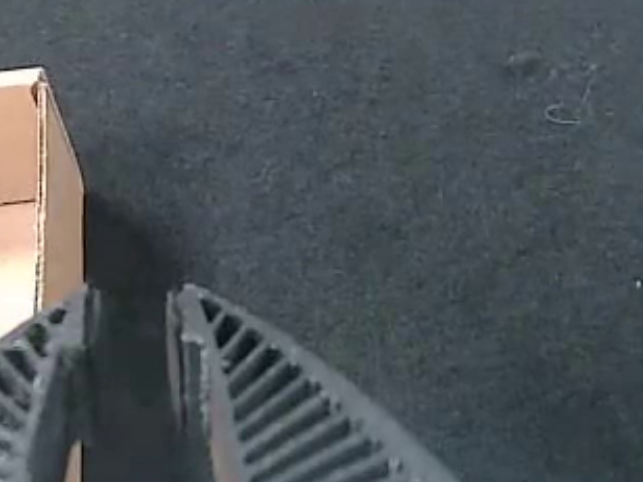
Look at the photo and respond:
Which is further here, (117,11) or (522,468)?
(117,11)

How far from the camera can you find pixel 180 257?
263 mm

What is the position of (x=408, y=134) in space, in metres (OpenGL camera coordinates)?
(0.025, 0.031, -0.282)

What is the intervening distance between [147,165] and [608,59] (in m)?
0.141

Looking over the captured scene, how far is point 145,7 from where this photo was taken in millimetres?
315

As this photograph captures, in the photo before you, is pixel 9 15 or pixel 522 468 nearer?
pixel 522 468

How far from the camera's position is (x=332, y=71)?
29.6 cm

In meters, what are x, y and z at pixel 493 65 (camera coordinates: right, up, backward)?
(0.052, 0.054, -0.295)

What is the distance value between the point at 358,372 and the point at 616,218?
8.2 centimetres

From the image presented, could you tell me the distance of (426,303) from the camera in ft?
0.833

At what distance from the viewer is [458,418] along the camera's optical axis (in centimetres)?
23.8

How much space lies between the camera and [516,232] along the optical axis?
265mm

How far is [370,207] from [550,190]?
0.048 meters

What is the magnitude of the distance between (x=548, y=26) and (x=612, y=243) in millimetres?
78

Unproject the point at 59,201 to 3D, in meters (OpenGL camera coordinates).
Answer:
(-0.066, 0.010, -0.235)

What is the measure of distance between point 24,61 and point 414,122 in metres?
0.130

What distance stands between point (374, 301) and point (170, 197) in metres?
0.067

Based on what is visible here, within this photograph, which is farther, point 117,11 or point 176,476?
point 117,11

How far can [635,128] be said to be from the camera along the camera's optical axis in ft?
0.922

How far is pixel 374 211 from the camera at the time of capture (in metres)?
0.269

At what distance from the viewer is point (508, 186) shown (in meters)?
0.272
